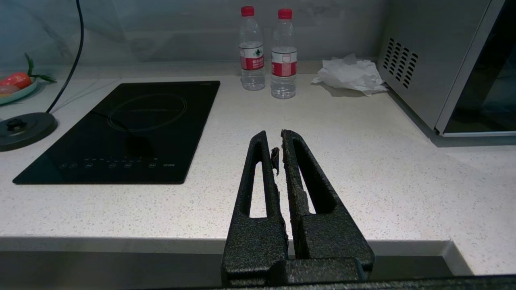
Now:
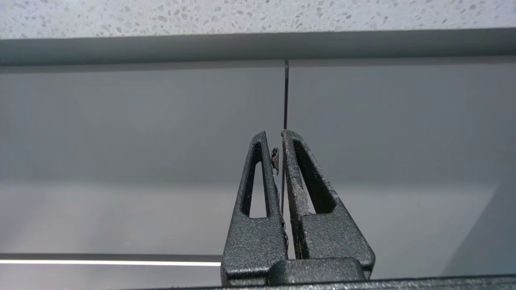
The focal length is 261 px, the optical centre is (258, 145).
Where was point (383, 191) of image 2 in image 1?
out of view
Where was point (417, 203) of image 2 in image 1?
out of view
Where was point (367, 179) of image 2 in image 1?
out of view
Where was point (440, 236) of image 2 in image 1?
out of view
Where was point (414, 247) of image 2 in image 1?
out of view
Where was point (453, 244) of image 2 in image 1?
out of view
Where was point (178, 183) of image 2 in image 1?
out of view
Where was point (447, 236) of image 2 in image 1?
out of view
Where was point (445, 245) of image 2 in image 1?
out of view
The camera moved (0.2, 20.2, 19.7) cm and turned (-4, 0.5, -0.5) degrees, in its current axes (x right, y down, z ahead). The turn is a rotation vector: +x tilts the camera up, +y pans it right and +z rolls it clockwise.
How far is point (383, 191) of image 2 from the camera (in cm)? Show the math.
Match in image 1: out of view, so can't triangulate
Depth ≈ 29.9 cm
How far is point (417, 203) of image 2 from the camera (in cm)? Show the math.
Match in image 1: out of view, so can't triangulate
Depth ≈ 30.5 cm
